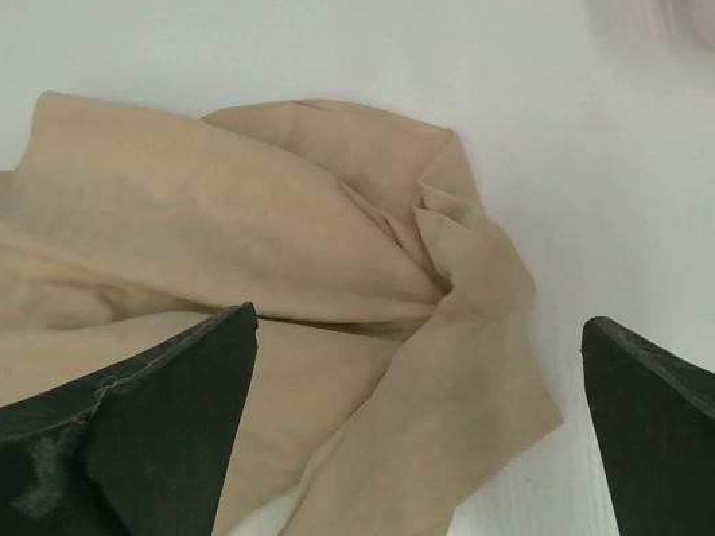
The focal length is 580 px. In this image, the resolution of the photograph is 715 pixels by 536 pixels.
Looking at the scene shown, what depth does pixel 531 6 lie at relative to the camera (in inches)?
13.93

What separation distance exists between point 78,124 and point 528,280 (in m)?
0.287

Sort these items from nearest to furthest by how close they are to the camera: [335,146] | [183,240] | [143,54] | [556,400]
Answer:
[556,400], [183,240], [335,146], [143,54]

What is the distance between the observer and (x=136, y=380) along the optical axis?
0.100 m

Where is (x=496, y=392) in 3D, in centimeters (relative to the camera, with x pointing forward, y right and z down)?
(30.1, 7.3, 6.6)

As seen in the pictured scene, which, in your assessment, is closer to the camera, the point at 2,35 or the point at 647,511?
the point at 647,511

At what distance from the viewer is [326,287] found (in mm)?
311

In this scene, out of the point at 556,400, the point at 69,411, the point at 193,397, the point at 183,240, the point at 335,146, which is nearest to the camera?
the point at 69,411

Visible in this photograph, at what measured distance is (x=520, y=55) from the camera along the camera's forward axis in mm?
347

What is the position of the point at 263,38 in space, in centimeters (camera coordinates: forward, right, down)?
(39.2, -6.1, -15.2)

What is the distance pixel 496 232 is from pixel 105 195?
0.229 metres

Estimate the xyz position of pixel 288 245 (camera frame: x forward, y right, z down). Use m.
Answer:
(0.327, -0.036, -0.012)

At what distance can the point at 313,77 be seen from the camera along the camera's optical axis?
37.6cm

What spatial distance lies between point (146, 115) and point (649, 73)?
11.76 inches

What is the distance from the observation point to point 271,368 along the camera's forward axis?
29.3 centimetres

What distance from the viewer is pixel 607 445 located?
123mm

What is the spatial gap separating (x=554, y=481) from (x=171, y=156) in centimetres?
27.6

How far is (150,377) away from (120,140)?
0.982 feet

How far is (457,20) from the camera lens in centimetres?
36.3

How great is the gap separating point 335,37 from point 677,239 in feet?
0.804

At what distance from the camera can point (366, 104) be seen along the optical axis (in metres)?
0.363

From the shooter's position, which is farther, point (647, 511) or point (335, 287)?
point (335, 287)

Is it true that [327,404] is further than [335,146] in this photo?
No
